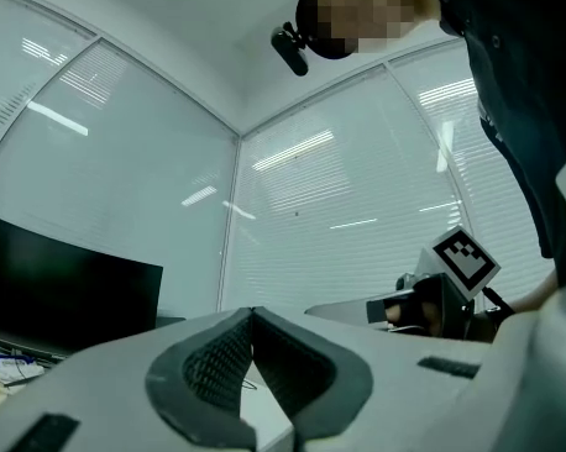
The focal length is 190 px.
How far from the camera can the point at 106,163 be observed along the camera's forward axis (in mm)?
571

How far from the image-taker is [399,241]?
0.659 m

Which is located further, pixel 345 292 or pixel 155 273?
pixel 345 292

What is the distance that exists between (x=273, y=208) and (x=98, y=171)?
87.8cm

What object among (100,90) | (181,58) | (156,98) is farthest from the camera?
(181,58)

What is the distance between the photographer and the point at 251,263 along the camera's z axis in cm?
98.2

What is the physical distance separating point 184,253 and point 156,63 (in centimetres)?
124.9

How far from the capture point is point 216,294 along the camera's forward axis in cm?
99.4

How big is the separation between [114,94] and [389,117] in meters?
1.402

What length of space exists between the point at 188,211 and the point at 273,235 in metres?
0.480

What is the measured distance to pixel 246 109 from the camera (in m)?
1.493

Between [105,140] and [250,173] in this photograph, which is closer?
[105,140]

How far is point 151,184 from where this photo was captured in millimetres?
756

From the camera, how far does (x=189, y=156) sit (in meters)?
0.972

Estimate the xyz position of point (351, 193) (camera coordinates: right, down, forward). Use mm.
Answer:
(302, -140, 810)

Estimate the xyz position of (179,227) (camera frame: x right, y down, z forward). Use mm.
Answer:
(-526, 14, 864)

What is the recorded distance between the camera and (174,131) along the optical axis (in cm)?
89.9

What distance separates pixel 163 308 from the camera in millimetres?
722

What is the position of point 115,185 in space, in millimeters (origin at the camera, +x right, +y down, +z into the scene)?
(-723, -173, 604)

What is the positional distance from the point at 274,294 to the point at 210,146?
100.8 cm

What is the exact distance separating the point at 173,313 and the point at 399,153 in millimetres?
1259

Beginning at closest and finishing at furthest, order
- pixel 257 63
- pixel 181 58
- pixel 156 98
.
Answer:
1. pixel 156 98
2. pixel 181 58
3. pixel 257 63

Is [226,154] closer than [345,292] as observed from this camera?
No
